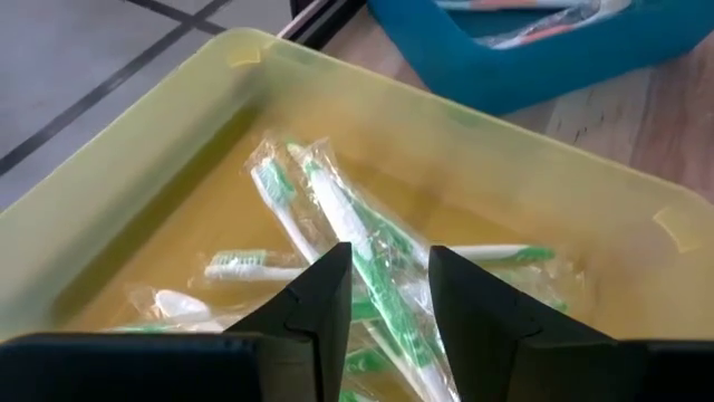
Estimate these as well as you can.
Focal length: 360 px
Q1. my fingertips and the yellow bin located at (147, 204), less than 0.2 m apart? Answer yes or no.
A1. yes

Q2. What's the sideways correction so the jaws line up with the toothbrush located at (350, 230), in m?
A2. left 0.014 m

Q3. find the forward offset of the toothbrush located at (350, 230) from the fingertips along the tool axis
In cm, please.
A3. 6.3 cm

